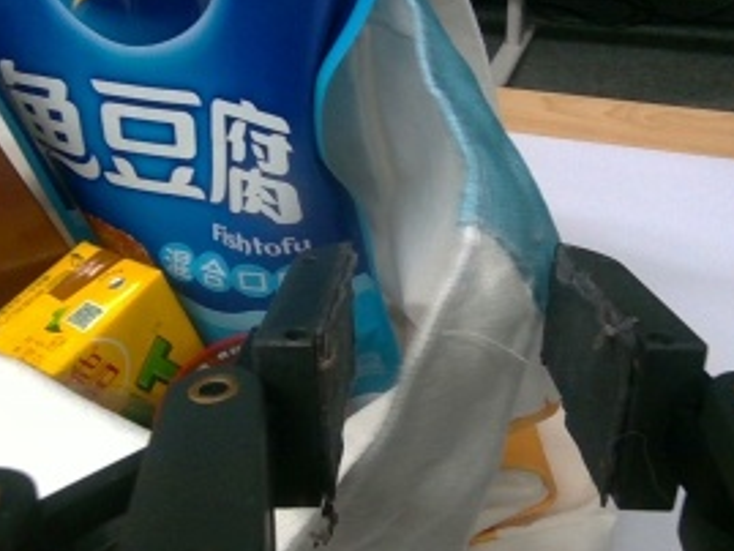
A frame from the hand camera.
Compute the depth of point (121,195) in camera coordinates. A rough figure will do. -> 0.20 meters.
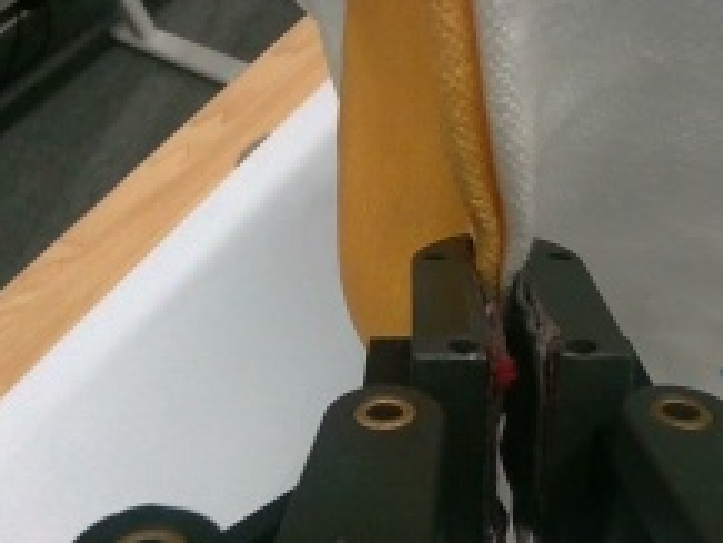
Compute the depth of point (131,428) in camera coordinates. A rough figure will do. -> 0.33 meters.
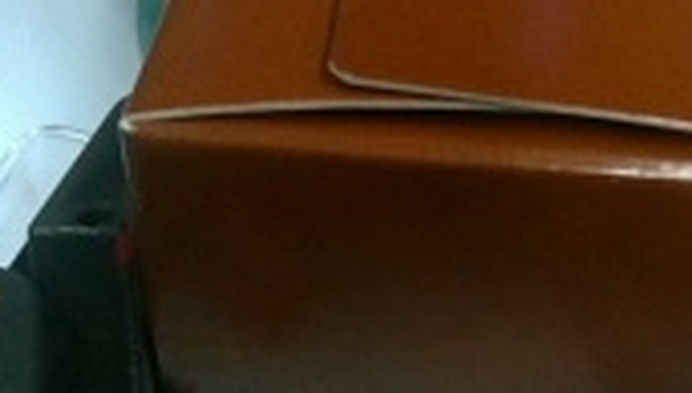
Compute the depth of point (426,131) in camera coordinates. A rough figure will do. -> 0.06 meters.
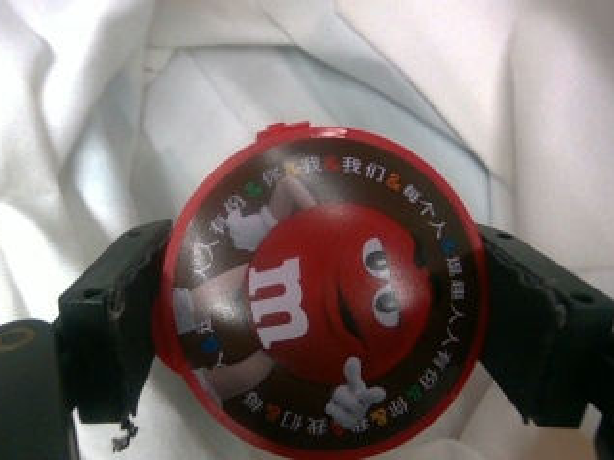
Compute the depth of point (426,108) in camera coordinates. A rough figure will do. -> 0.18 meters.
